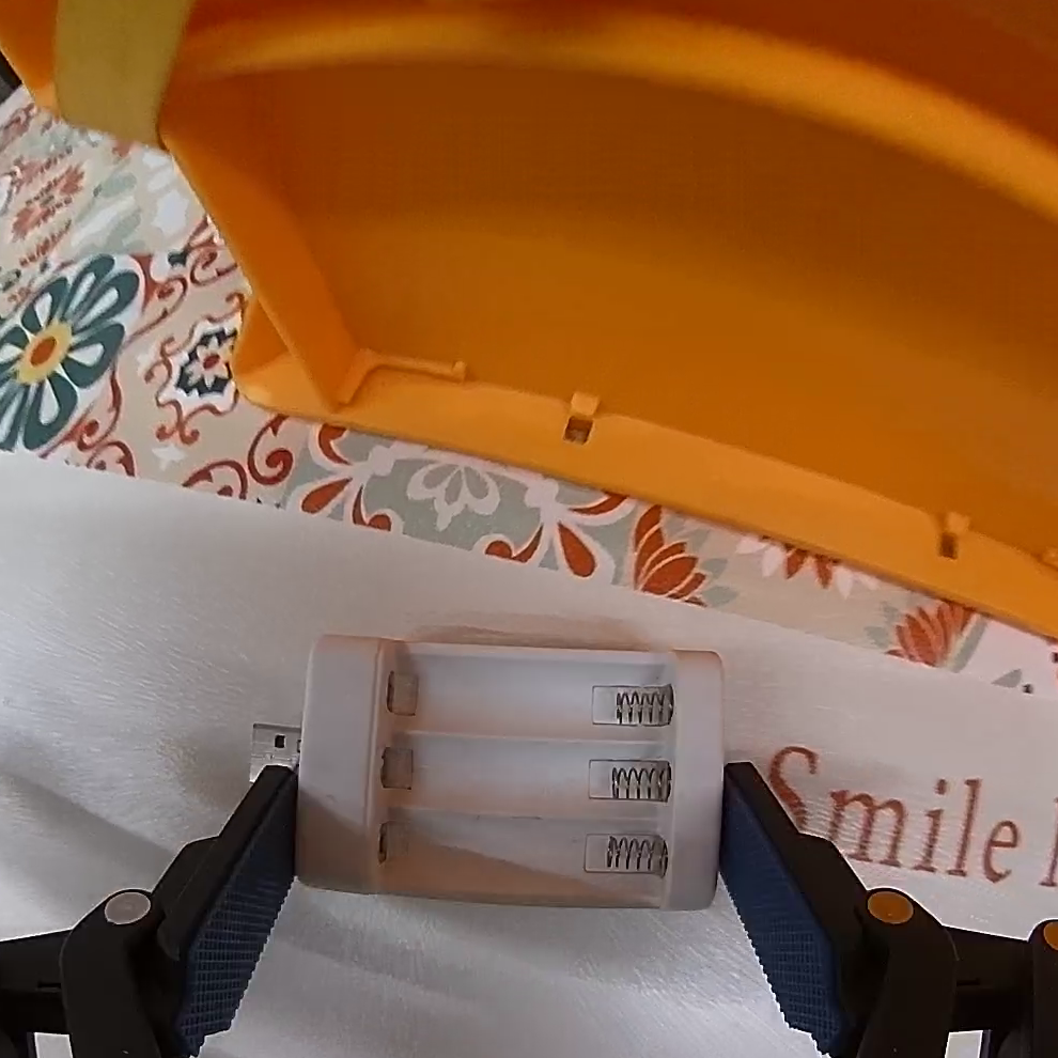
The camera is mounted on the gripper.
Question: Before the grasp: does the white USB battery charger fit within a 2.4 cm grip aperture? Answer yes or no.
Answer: no

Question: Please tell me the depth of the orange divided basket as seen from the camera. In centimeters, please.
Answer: I'd estimate 7.1 cm.

